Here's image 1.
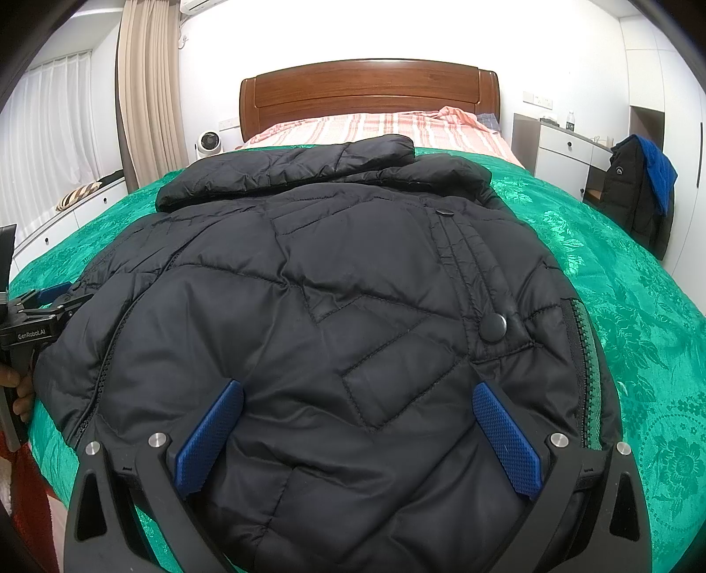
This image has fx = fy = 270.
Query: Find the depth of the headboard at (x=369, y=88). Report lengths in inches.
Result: 52.4
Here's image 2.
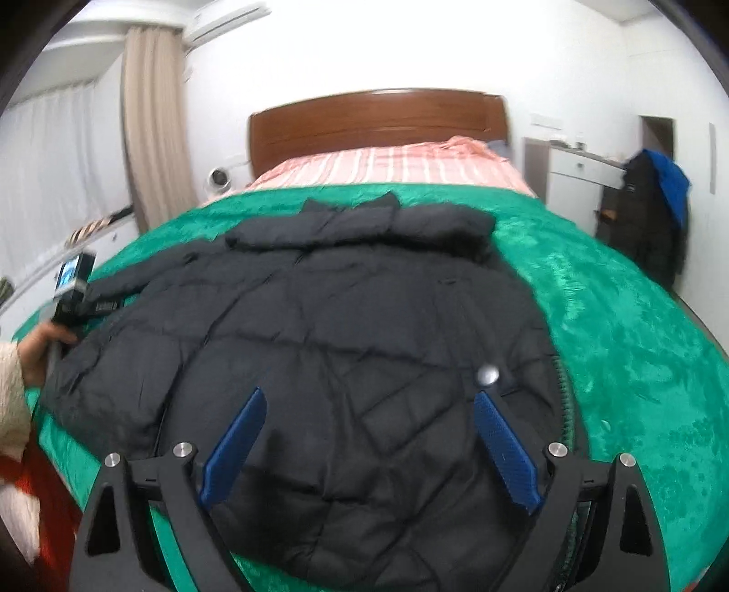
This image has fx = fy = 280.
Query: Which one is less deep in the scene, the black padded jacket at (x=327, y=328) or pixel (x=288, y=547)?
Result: pixel (x=288, y=547)
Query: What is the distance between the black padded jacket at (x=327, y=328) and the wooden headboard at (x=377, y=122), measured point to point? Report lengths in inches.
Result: 70.0
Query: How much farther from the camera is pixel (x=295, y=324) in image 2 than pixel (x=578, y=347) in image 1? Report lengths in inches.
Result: 4.2
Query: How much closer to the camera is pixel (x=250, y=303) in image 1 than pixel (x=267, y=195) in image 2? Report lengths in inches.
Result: 31.7
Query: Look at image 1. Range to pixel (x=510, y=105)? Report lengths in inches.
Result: 49.7
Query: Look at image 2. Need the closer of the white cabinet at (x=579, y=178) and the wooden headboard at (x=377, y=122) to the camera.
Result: white cabinet
